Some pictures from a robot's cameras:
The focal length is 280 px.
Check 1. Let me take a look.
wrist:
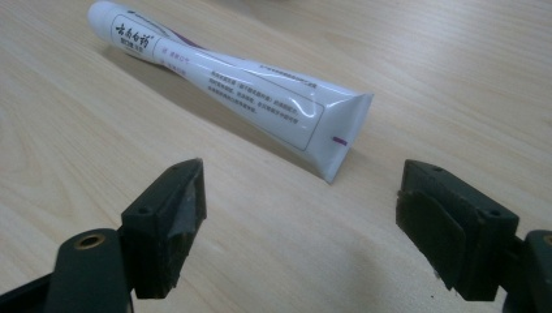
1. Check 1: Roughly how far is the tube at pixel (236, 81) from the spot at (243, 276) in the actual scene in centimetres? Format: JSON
{"answer_cm": 9.5}
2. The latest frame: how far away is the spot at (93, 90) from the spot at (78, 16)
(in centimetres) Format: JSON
{"answer_cm": 9.5}
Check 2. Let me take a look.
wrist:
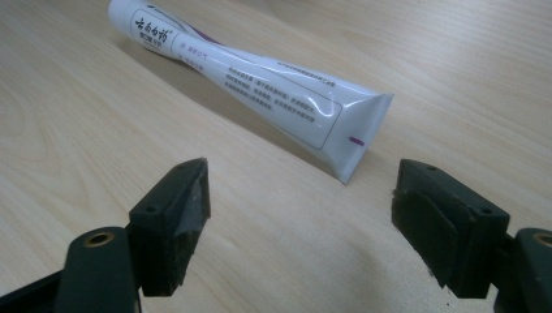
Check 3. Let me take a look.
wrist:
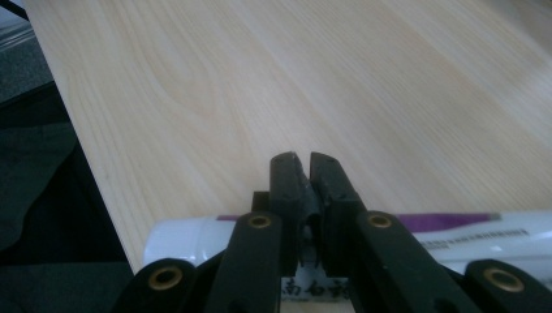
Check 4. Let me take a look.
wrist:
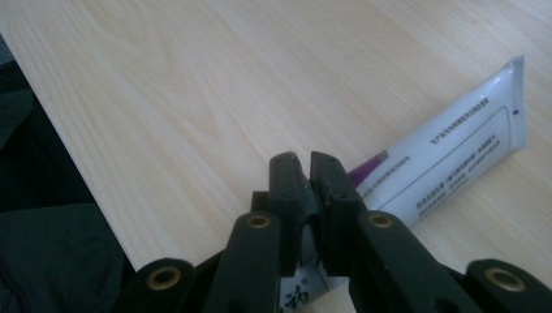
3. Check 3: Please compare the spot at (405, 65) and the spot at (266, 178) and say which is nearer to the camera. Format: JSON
{"answer": "spot at (266, 178)"}
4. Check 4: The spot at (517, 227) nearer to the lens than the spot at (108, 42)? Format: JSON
{"answer": true}
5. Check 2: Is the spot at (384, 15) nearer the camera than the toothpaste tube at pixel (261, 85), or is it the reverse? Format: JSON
{"answer": "toothpaste tube at pixel (261, 85)"}
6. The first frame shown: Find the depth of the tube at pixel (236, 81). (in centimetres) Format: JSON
{"answer_cm": 14.8}
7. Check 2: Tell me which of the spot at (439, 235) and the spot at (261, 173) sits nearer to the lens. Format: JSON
{"answer": "spot at (439, 235)"}
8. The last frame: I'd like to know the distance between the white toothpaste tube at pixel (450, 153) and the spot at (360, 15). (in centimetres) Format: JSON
{"answer_cm": 10.4}
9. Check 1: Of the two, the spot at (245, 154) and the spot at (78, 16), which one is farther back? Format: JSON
{"answer": "spot at (78, 16)"}
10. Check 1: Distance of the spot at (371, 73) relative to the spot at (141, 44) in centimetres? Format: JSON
{"answer_cm": 14.7}
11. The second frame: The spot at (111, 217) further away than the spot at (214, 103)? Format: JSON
{"answer": false}
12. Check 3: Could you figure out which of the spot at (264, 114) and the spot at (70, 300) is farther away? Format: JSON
{"answer": "spot at (70, 300)"}
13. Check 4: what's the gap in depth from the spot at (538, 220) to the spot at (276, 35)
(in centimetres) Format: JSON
{"answer_cm": 3.7}
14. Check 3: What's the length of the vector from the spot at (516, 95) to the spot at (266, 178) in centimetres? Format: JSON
{"answer_cm": 14.0}
